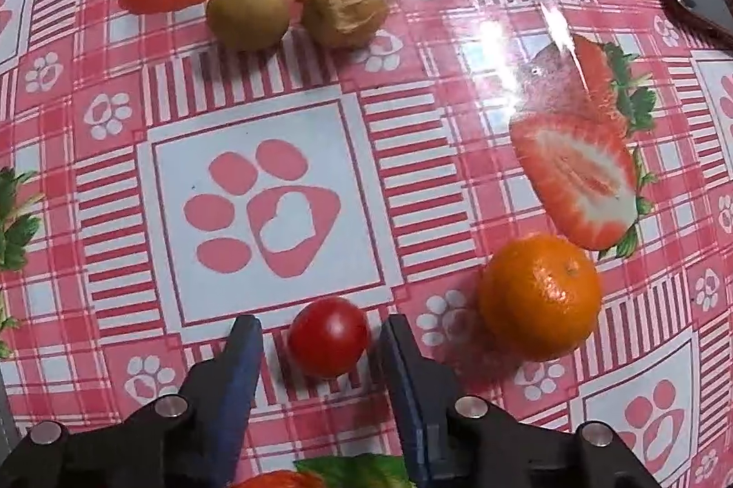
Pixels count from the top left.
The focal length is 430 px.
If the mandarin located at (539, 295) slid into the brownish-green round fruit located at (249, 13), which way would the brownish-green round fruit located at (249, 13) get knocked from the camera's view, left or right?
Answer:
left
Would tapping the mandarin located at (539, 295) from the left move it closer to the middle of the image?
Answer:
no
